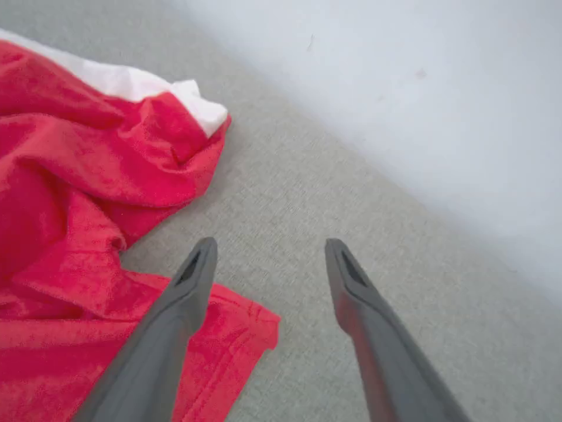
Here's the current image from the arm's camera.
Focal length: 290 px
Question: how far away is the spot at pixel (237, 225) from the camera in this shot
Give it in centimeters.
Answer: about 20.9 cm

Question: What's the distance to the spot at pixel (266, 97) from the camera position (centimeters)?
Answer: about 29.2 cm

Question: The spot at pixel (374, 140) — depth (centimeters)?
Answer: about 37.2 cm

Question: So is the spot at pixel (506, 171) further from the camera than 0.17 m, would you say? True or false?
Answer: true

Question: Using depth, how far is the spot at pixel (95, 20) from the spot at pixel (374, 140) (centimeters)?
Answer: about 33.6 cm

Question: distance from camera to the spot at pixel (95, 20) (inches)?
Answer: about 10.8 in

